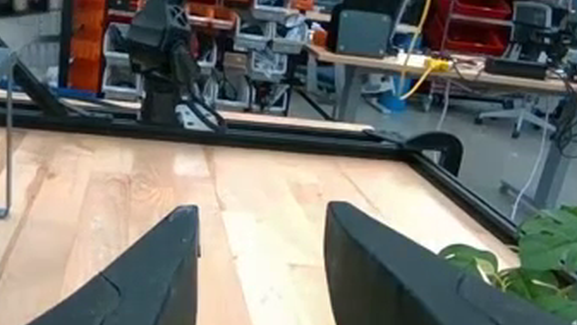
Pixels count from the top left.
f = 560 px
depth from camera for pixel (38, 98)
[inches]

Pixel (38, 98) sits about 27.2 inches away.

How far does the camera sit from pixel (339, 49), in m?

2.403 metres, roughly.

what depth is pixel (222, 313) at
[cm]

I'd say 41.7 centimetres.

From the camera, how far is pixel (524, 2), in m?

About 3.736 metres from the camera.

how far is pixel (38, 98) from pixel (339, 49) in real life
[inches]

The distance is about 72.3 inches.

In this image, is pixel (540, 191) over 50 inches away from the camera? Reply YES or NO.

YES

